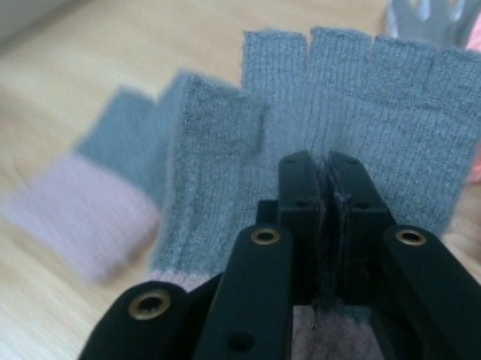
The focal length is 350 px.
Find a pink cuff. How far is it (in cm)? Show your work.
Location: (78, 208)
Endpoints: (55, 249), (112, 174)
Span in pixels = √((112 − 55)² + (249 − 174)²) = 94 px
Actual span ≈ 5.0 cm
Depth = focal length × actual span / span in pixels = 350 × 5.0 / 94 = 18.6 cm
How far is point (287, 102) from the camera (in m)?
0.113
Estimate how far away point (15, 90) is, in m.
0.272
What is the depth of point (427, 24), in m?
0.268
